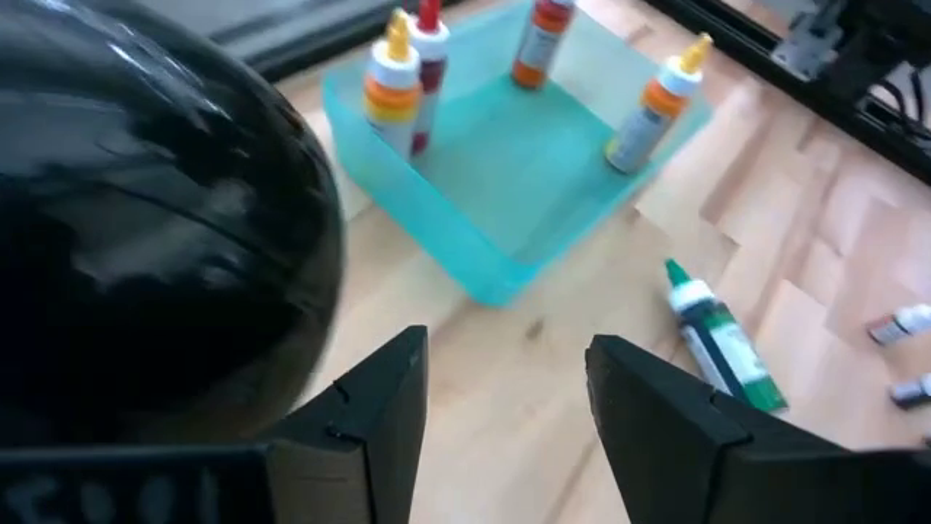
To move the orange-capped bottle at (671, 89) away from the middle of the image, do I slide it left or right?
(a) right
(b) left
a
If you covered the half of the photo that does show the green bottle at (719, 342), which half would stay visible, right or left?
(a) left
(b) right
a
If this photo were flipped horizontally, left to right, would the red cap at (431, 24) be on the left or right side of the orange-capped bottle at (671, 89)?
(a) left
(b) right
b
With scissors working up from the picture's bottom, which of the green bottle at (719, 342) or the red cap at (431, 24) do they reach first?
(a) the red cap
(b) the green bottle
b
